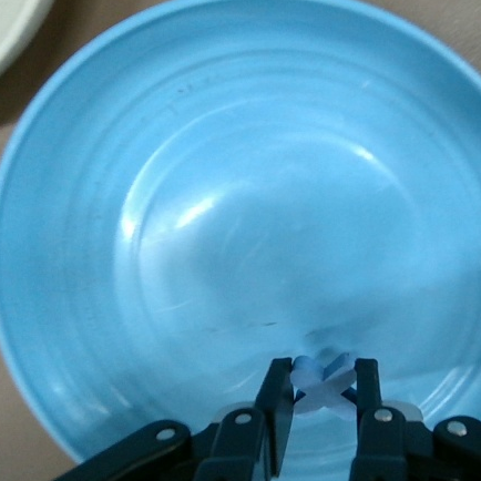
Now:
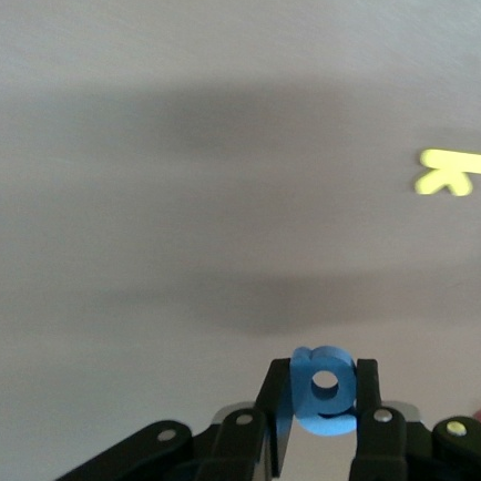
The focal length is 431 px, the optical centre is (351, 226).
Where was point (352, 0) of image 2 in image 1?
out of view
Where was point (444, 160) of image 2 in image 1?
out of view
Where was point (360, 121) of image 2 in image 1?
out of view
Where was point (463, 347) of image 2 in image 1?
out of view
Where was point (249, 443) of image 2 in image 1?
on the gripper
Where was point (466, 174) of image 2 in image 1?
out of view
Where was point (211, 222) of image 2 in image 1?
out of view
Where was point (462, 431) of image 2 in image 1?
on the gripper
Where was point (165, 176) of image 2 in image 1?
out of view
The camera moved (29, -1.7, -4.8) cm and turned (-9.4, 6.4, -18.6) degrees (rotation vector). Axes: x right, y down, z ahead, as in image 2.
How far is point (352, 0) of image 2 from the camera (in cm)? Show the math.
Same point in image 1: out of view, so can't triangulate
Depth by eye ≈ 18.4 cm
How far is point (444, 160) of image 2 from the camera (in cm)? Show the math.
Same point in image 1: out of view, so can't triangulate
Depth by eye ≈ 20.1 cm
